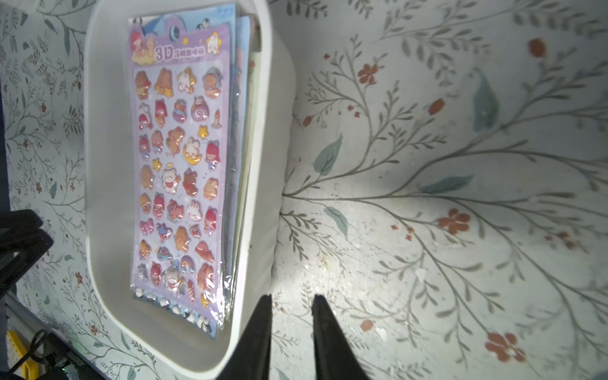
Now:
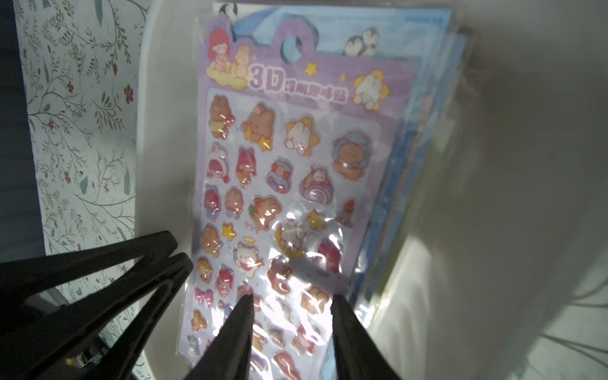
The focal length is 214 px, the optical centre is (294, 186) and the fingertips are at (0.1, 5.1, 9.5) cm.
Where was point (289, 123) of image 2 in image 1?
[179, 74]
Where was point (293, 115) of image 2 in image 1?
[180, 70]
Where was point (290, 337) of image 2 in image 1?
[202, 226]
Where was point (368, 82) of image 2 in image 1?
[212, 40]
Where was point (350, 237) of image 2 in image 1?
[221, 134]
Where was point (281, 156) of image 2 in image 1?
[178, 98]
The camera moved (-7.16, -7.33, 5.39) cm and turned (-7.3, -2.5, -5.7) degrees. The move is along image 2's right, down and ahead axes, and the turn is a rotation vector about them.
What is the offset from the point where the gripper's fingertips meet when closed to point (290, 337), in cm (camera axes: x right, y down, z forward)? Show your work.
In image 1: (202, 226)
Lens distortion: small
Without the rotation = (202, 226) rotated by (7.3, 2.5, 5.7) degrees = (212, 189)
Shift in y = 189 - 337 = -148 px
Pixels from centre = 189 - 186 = 3 px
Depth = (focal length * move down - pixels from centre * move ahead) / shift = (214 * (-7.33) - 3 * 5.39) / (-148) = (-1568.62 - 16.17) / (-148) = -1584.79 / (-148) = 10.7 cm
Right of the camera ≈ -0.2 cm
Down from the camera ≈ 7.1 cm
From the fingertips = (right, down, depth) - fingertips = (-0.2, 7.1, 10.7) - (0.1, 5.1, 9.5) = (-0.3, 2.0, 1.2) cm
If I closed now, would that point be between the fingertips? no
